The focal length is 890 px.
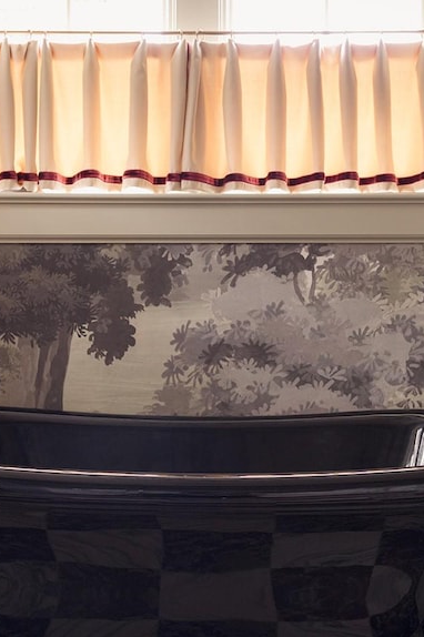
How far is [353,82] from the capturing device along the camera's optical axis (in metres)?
2.63

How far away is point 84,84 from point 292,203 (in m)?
0.71

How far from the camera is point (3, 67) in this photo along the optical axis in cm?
260

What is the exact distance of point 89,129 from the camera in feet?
8.57

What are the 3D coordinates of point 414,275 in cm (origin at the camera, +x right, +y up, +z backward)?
(58, 12, -256)

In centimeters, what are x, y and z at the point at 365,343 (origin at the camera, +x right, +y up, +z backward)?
(44, -7, -257)

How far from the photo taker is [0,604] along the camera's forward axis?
1738 millimetres

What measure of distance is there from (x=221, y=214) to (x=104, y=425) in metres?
0.68

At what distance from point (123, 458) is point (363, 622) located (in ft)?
2.71

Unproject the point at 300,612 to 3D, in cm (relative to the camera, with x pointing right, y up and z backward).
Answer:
(17, -55, -172)

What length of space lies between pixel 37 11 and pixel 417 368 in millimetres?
1620

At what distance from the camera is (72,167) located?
270cm

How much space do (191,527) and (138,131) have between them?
134 centimetres

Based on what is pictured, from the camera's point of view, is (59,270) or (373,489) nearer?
(373,489)

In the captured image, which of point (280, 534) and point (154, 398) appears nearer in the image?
point (280, 534)

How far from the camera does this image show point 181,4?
2.60 meters

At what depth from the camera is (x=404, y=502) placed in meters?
1.64

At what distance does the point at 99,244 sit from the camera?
2551 mm

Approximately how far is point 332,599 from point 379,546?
0.14m

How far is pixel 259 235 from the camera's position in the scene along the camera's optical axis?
2.54 meters

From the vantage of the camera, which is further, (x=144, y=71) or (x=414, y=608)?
(x=144, y=71)
